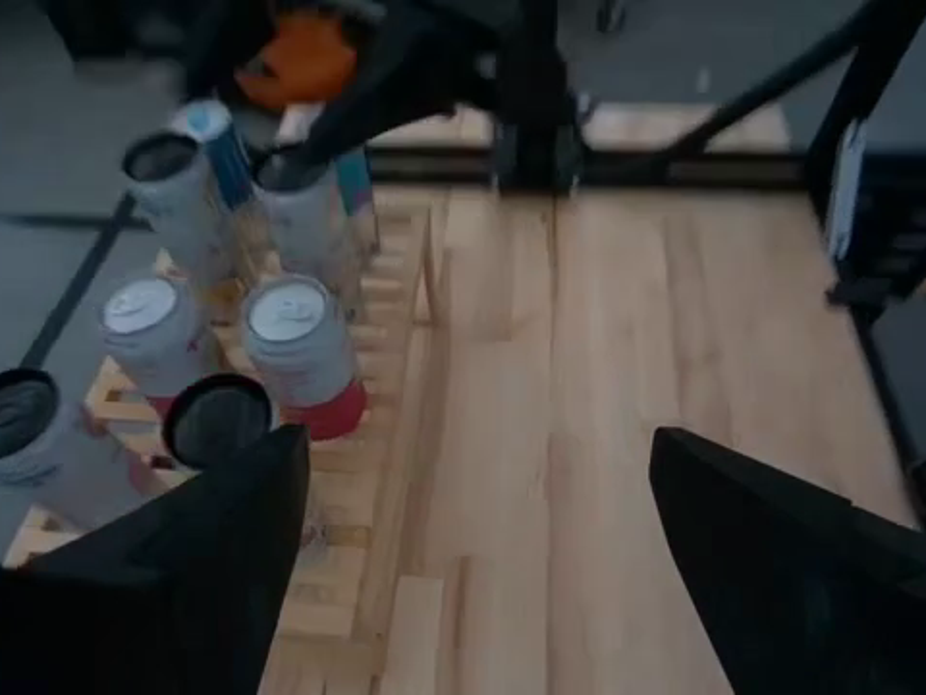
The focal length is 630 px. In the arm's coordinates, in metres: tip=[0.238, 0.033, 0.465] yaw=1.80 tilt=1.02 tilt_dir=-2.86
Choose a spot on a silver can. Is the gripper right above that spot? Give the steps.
Silver can: at (161, 344)
Spot straight below the gripper: below the image
Offset right in the image ≈ -0.204 m
Offset up in the image ≈ 0.200 m
Image right, in the arm's axes = (cos(yaw), sin(yaw)) = (cos(1.80), sin(1.80)) = (-0.227, 0.974)
Image up, in the arm's axes = (-sin(yaw), cos(yaw)) = (-0.974, -0.227)
Move = offset right * image right + offset up * image up = -0.204 * (-0.227, 0.974) + 0.200 * (-0.974, -0.227) = (-0.148, -0.244) m
Goal = tip + move = (0.238, 0.033) + (-0.148, -0.244) = (0.090, -0.211) m
Length of the move = sqrt((-0.148)^2 + (-0.244)^2) = 0.285 m
Lined up (within 0.02 m)? 0.285 >= 0.02, so no
